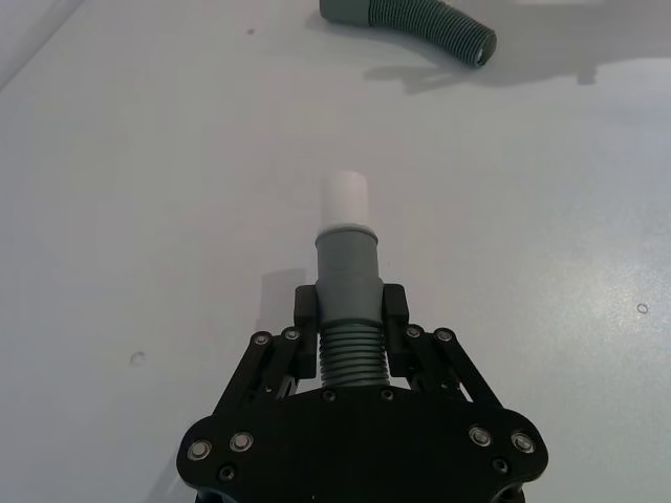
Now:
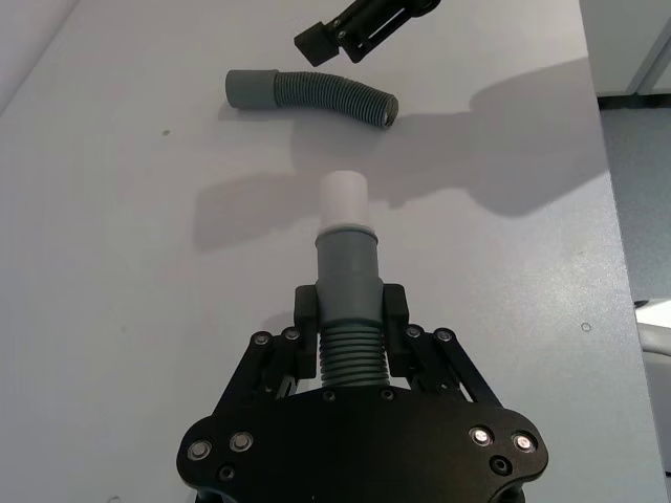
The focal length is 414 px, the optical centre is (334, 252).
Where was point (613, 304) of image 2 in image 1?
out of view
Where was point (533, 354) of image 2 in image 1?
[577, 321]
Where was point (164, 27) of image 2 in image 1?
out of view
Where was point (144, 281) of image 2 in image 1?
[206, 168]
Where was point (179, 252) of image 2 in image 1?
[244, 148]
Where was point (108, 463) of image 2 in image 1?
[144, 319]
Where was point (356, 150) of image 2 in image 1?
[441, 85]
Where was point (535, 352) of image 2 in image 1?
[580, 320]
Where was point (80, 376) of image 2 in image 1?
[133, 239]
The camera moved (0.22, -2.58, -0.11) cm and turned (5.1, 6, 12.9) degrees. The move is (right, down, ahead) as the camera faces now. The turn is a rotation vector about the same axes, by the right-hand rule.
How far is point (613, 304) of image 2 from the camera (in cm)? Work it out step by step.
Same point in image 1: out of view, so can't triangulate
Estimated depth ≈ 22.1 cm
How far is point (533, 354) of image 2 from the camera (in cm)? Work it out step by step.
Same point in image 1: (577, 321)
Lens distortion: small
Corrected for the turn = (577, 321) rotated by (-5.1, -6, -12.9) degrees = (537, 305)
Shift in y = 305 − 354 = -49 px
Pixels from centre = 305 − 252 = 53 px
Depth = (focal length × move down − pixels from centre × move ahead) ÷ shift = (414 × (-2.58) − 53 × (-0.11)) ÷ (-49) = (-1068.12 − (-5.83)) ÷ (-49) = -1062.29 ÷ (-49) = 21.7 cm
